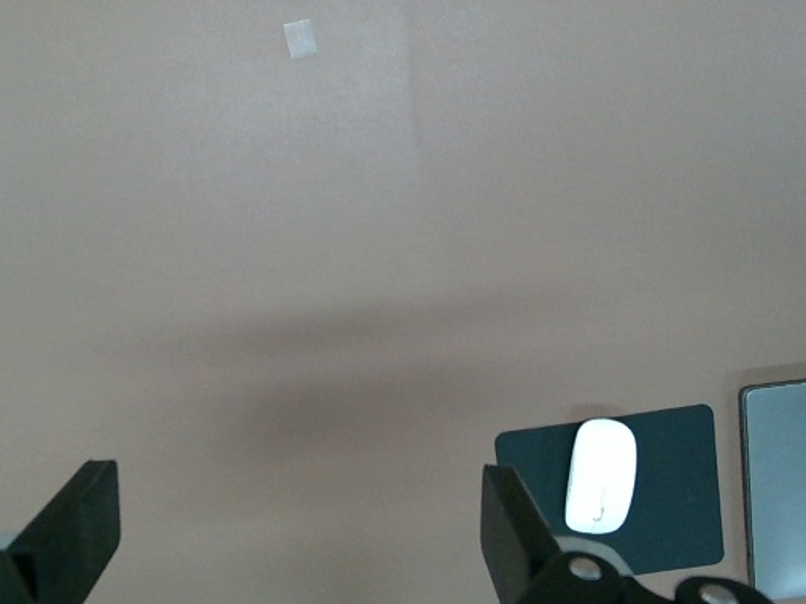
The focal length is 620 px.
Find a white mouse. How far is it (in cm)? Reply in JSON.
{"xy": [601, 474], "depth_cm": 56.0}
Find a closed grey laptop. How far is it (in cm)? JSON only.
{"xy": [794, 487], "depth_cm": 57.1}
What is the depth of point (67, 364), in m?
0.572
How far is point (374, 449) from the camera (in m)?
0.579
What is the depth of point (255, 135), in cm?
54.6
